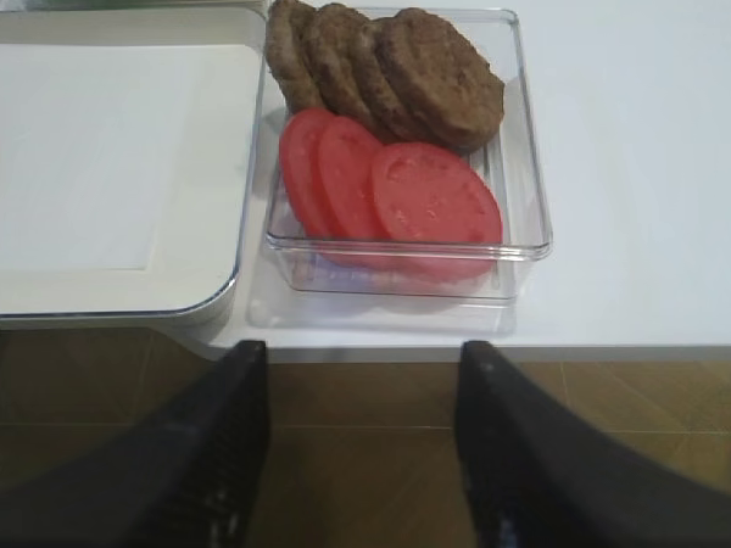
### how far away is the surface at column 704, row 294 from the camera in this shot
About 0.31 meters.

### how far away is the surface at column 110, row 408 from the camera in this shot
About 1.08 meters.

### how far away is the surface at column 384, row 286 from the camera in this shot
About 0.31 meters.

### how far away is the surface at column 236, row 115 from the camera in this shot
About 0.39 meters.

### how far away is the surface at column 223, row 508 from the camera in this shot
About 0.09 meters.

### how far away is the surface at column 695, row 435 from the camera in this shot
About 1.08 meters.

